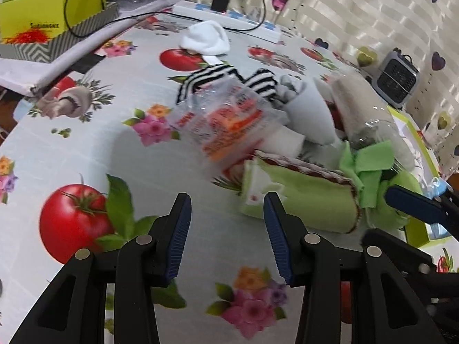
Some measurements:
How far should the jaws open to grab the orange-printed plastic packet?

~3.0in.

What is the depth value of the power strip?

~16.2in.

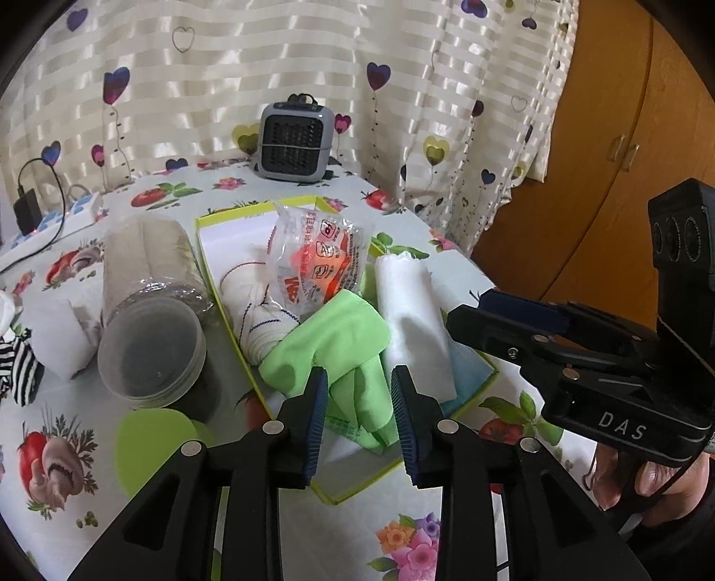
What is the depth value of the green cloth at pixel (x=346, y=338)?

~6.1in.

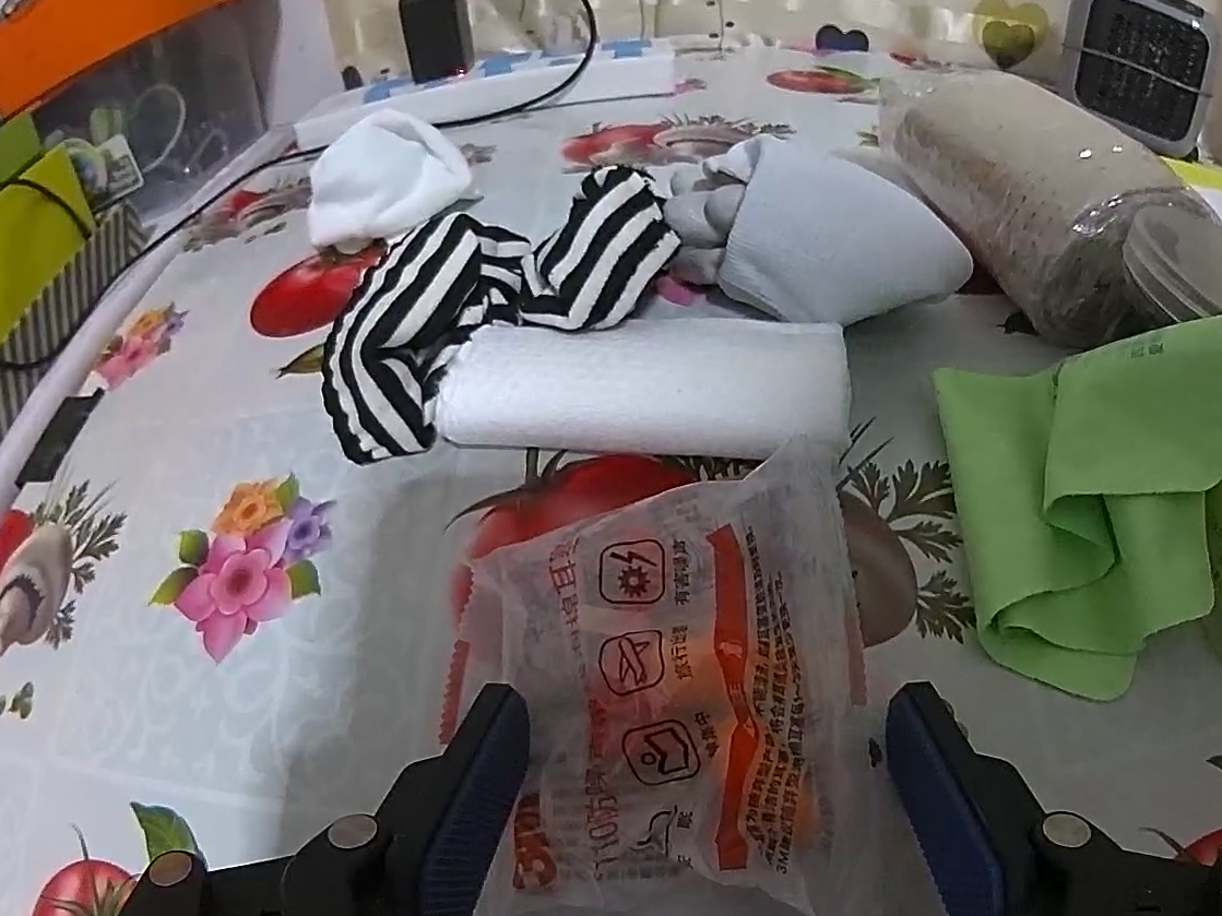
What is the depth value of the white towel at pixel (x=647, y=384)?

~6.1in.

